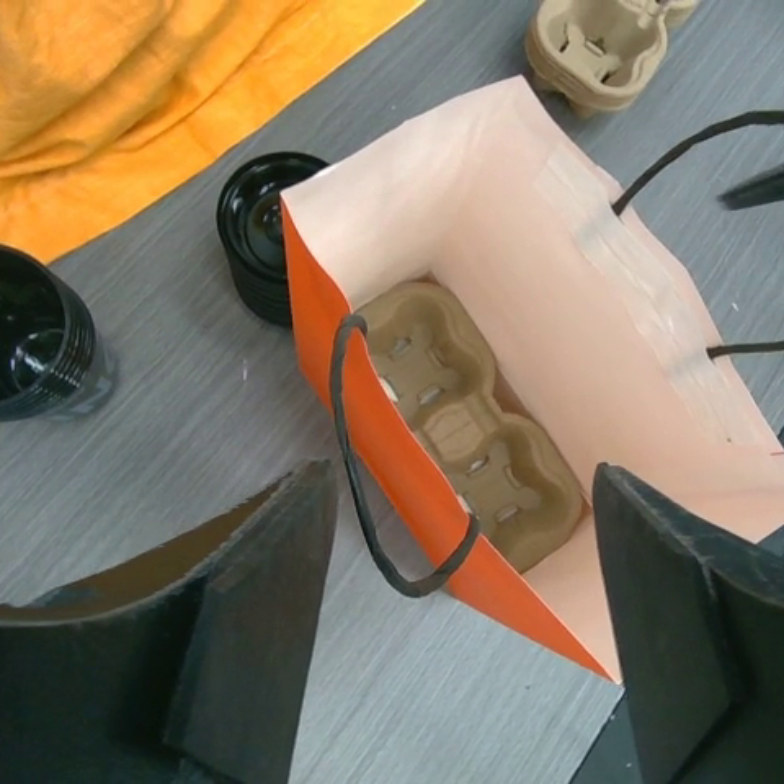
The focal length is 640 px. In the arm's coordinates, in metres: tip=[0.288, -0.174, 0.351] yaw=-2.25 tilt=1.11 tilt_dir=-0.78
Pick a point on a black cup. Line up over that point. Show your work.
Black cup: pixel (30, 358)
Going straight down, the gripper lands at: (376, 517)
Offset right in the picture ≈ -0.223 m
Offset up in the picture ≈ 0.095 m
Picture right, in the arm's axes = (cos(yaw), sin(yaw)) = (cos(-2.25), sin(-2.25)) = (-0.628, -0.778)
Picture up, in the arm's axes = (-sin(yaw), cos(yaw)) = (0.778, -0.628)
Move = offset right × picture right + offset up × picture up = -0.223 × (-0.628, -0.778) + 0.095 × (0.778, -0.628) = (0.214, 0.114) m
Target = tip + move = (0.288, -0.174) + (0.214, 0.114) = (0.502, -0.060) m
Distance to move = √(0.214² + 0.114²) = 0.242 m
Lined up already (within 0.02 m)? 0.242 ≥ 0.02, so no
